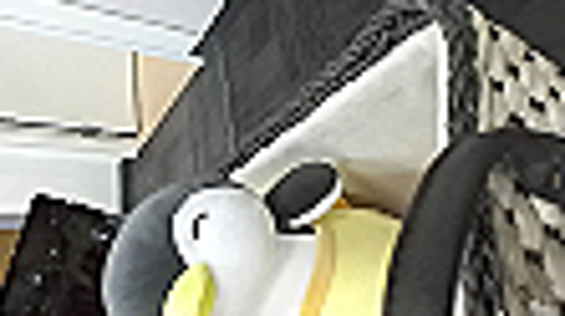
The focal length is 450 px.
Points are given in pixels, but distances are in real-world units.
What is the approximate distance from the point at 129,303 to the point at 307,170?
0.134 meters

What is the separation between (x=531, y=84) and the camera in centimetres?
21.4

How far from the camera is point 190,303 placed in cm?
22.3

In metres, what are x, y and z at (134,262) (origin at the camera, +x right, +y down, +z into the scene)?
(-0.079, 0.056, 0.245)

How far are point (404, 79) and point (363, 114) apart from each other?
40 mm

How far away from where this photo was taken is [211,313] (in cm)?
23.3

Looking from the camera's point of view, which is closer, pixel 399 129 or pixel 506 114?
pixel 506 114

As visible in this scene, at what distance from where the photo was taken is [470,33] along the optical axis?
20.3 centimetres

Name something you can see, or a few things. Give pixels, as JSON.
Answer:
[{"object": "curved dark handle", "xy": [430, 242]}]

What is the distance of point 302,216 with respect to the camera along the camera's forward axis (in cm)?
27.9

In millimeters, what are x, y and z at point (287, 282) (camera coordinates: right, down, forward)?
(3, 72, 255)

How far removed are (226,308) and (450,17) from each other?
0.605 feet

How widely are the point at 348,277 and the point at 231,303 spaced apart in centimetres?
6.9

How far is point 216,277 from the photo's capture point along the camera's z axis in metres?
0.233

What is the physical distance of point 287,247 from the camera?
265 millimetres

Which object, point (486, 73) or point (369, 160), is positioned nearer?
point (486, 73)

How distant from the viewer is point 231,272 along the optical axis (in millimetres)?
236
